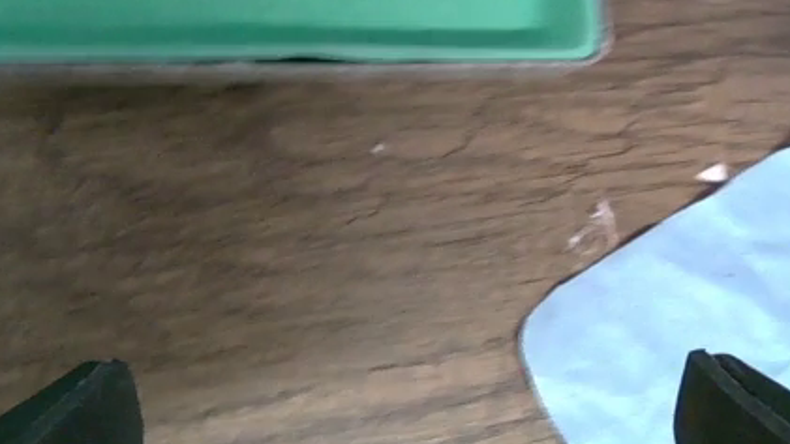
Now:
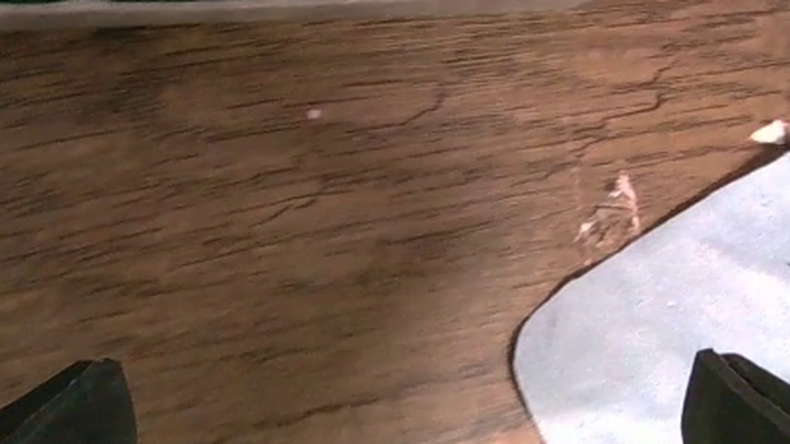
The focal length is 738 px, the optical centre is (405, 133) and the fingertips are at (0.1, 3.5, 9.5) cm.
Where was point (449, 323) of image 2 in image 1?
[474, 307]
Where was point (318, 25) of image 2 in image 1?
[381, 85]
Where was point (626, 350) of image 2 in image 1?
[605, 338]
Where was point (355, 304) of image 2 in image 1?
[407, 289]
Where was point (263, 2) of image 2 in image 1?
[351, 67]
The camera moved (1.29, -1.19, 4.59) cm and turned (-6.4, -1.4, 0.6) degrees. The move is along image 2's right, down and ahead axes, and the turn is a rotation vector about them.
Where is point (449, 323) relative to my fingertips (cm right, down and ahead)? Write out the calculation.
In image 1: (474, 307)
Lens distortion: small
Without the rotation = (474, 307) rotated by (6.4, 1.4, -0.6) degrees = (492, 221)
Shift in y = 221 - 323 = -102 px
Pixels from centre = 221 - 133 = 88 px
Depth = (focal length * move down - pixels from centre * move ahead) / shift = (738 * (-1.19) - 88 * 4.59) / (-102) = (-878.22 - 403.92) / (-102) = -1282.14 / (-102) = 12.6 cm
Right of the camera = (x - centre x) * depth / focal length = (449 - 405) * 12.6 / 738 = 0.8 cm
Down from the camera = (y - centre y) * depth / focal length = (323 - 133) * 12.6 / 738 = 3.2 cm
From the fingertips = (right, down, depth) - fingertips = (0.8, 3.2, 12.6) - (0.1, 3.5, 9.5) = (0.7, -0.3, 3.1) cm
Would the fingertips close on that exact spot? no
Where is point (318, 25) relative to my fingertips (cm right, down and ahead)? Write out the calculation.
In image 1: (381, 85)
Lens distortion: small
Without the rotation = (381, 85) rotated by (6.4, 1.4, -0.6) degrees = (398, 1)
Shift in x = 398 - 318 = 80 px
Pixels from centre = 398 - 405 = -7 px
Depth = (focal length * move right - pixels from centre * move ahead) / shift = (738 * 1.29 - (-7) * 4.59) / 80 = (952.02 - (-32.13)) / 80 = 984.15 / 80 = 12.3 cm
Right of the camera = (x - centre x) * depth / focal length = (318 - 405) * 12.3 / 738 = -1.5 cm
Down from the camera = (y - centre y) * depth / focal length = (25 - 133) * 12.3 / 738 = -1.8 cm
From the fingertips = (right, down, depth) - fingertips = (-1.5, -1.8, 12.3) - (0.1, 3.5, 9.5) = (-1.6, -5.3, 2.8) cm
Would the fingertips close on that exact spot? no
